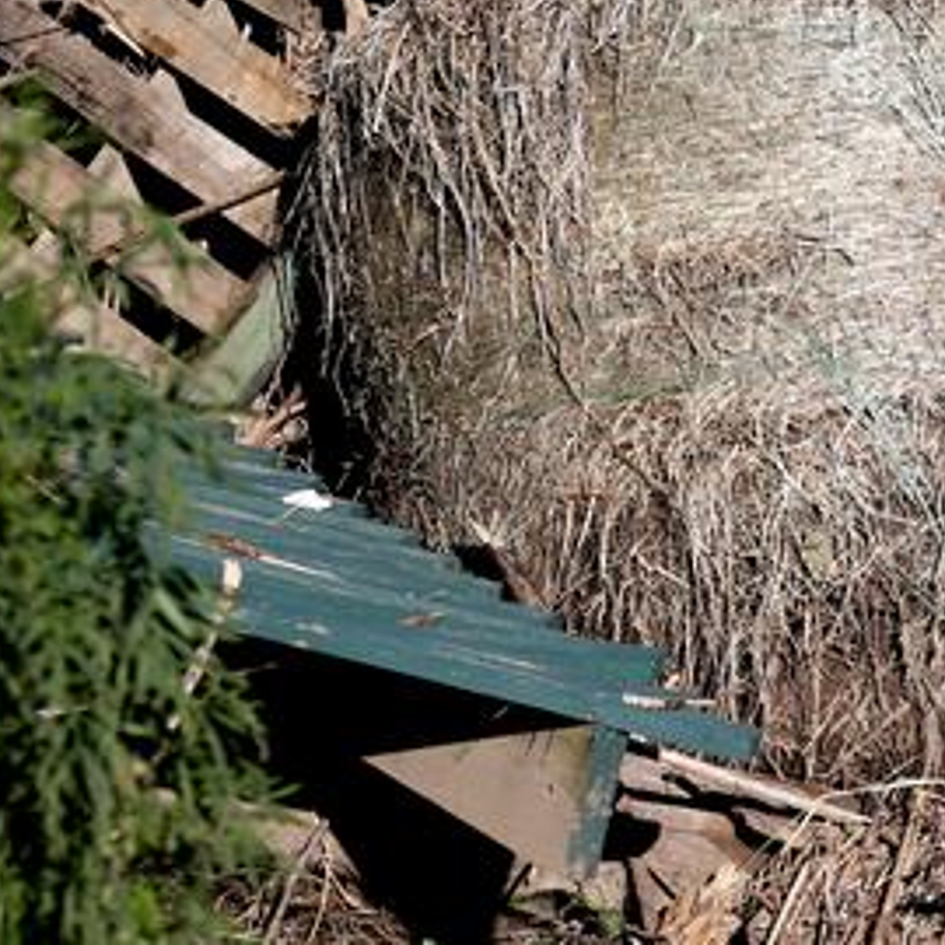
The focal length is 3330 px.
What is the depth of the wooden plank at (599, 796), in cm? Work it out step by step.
Endpoints: (608, 728), (577, 887)
Actual span: about 25.9 cm
Span in pixels = sqrt((608 - 577)^2 + (887 - 728)^2) = 162 px
Distance from the camera = focal length * actual span / span in pixels = 3330 * 25.9 / 162 = 532.4 cm
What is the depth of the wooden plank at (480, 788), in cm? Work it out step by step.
Endpoints: (383, 751), (582, 879)
Actual span: about 38.4 cm
Span in pixels = sqrt((582 - 383)^2 + (879 - 751)^2) = 237 px
Distance from the camera = focal length * actual span / span in pixels = 3330 * 38.4 / 237 = 539.5 cm
